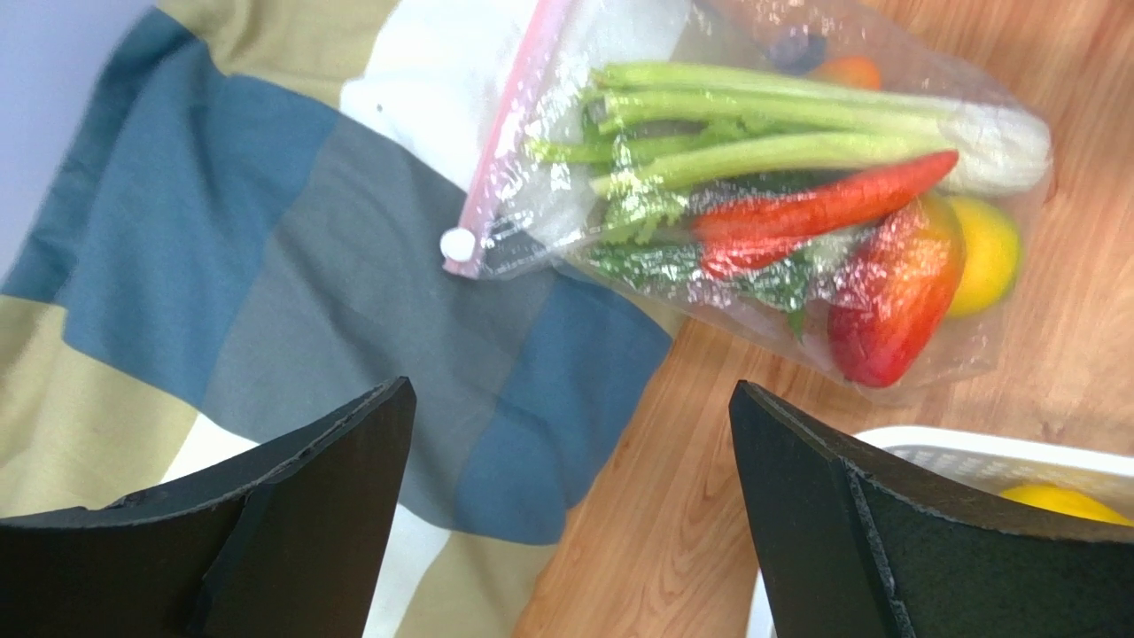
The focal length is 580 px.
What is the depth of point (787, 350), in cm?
35.5
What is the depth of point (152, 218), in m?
0.260
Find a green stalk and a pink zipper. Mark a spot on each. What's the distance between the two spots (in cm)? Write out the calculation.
Green stalk: at (852, 151), depth: about 30.3 cm
Pink zipper: at (545, 27), depth: about 30.7 cm
Difference in the image plane: about 17.7 cm
Depth difference = 30.7 - 30.3 = 0.4 cm
Distance = sqrt(difference in the image plane^2 + depth difference^2) = sqrt(17.7^2 + 0.4^2) = 17.7 cm
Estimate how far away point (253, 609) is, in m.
0.075
